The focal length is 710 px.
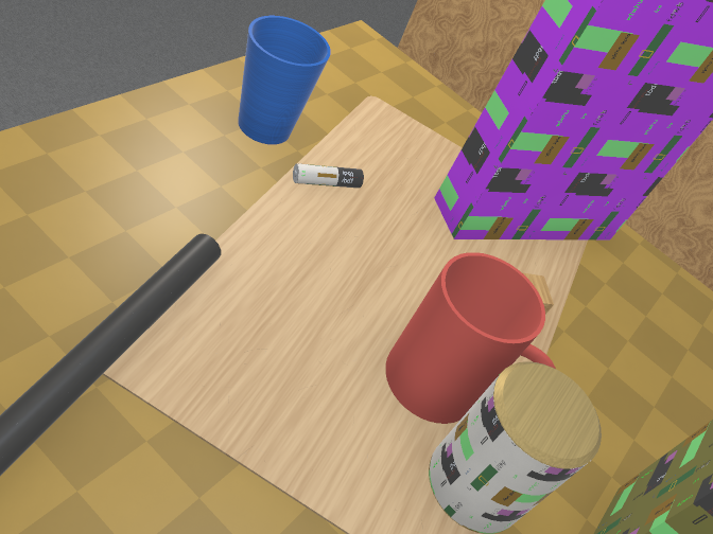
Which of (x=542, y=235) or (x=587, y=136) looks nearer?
(x=587, y=136)

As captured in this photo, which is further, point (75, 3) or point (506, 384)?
point (75, 3)

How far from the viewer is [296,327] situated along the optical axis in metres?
0.555

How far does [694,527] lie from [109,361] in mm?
367

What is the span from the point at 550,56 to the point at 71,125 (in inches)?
15.95

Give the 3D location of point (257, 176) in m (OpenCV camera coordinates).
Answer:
(-0.091, -0.083, 0.657)

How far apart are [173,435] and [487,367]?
21.3 centimetres

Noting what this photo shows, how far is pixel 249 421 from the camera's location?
490 mm

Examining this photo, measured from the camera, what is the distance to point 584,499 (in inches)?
21.27

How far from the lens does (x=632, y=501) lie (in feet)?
1.630

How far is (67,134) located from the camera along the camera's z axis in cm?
61.3

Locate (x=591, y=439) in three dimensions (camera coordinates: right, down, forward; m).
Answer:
(0.143, 0.105, 0.432)

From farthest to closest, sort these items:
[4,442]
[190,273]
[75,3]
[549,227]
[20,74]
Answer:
[75,3] → [20,74] → [549,227] → [190,273] → [4,442]

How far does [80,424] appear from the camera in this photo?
0.452 m

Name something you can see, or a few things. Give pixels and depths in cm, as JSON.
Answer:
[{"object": "cup", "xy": [277, 78], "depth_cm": 62.7}, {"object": "mug", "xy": [456, 351], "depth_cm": 48.0}, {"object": "battery", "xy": [328, 176], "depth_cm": 66.2}, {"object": "can", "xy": [514, 447], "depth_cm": 41.9}]

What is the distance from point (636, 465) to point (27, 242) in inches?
19.91

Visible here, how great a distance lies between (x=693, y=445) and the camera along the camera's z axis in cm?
47.3

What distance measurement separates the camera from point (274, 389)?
51.2 centimetres
